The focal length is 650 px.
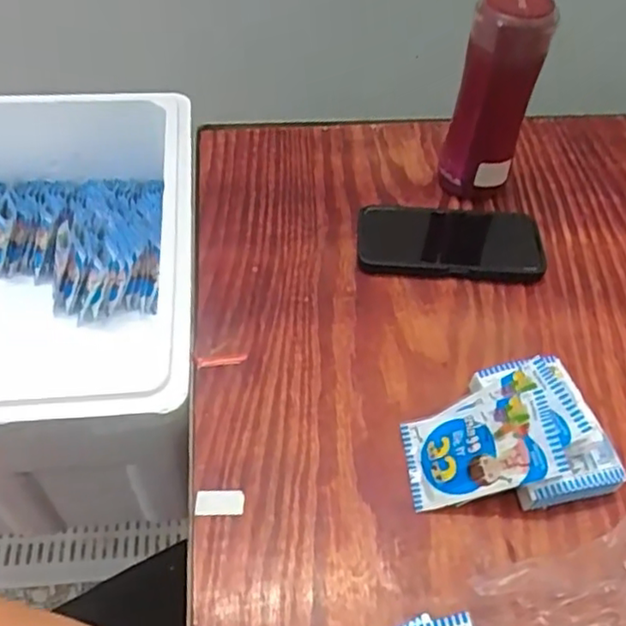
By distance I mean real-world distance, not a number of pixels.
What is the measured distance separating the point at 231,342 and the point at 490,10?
343 millimetres

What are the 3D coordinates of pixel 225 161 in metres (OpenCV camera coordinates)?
(-0.094, -0.161, 0.690)

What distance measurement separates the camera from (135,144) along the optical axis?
0.757m

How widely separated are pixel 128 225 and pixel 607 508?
58.0cm

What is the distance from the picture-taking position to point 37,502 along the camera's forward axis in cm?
57.1

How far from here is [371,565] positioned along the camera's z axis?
1.373ft

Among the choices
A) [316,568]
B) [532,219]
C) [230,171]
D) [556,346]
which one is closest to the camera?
[316,568]

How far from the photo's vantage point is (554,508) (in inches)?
17.65

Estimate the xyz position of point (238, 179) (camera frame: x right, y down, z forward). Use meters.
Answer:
(-0.078, -0.140, 0.680)

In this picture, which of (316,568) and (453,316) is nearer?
(316,568)

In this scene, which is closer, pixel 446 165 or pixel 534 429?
pixel 534 429

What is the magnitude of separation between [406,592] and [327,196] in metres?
0.383

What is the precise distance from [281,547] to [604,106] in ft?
2.112

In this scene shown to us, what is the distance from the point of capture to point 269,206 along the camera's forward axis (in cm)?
65.1

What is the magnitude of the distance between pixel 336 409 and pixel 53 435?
0.214 m

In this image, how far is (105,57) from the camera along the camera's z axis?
640 millimetres

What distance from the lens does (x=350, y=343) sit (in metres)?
0.534

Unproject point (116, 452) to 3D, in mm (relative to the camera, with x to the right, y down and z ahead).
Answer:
(-157, 111, 518)

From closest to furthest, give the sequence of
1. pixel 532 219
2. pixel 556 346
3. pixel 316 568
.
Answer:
pixel 316 568
pixel 556 346
pixel 532 219

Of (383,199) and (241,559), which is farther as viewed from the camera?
(383,199)

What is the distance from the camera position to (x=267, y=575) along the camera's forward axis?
1.351 ft

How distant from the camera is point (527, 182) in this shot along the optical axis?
66.3cm

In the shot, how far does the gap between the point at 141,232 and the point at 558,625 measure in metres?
0.587
